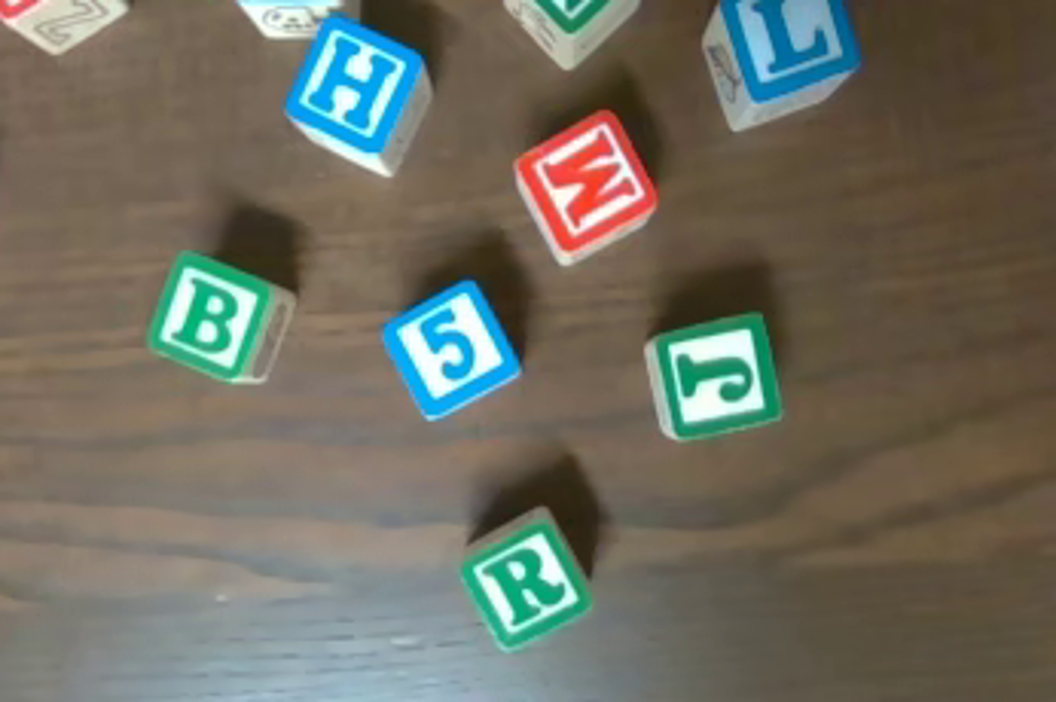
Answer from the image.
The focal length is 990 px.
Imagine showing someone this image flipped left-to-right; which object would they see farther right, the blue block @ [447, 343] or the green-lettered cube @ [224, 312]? the green-lettered cube
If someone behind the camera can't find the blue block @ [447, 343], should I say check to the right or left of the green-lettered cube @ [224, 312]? right
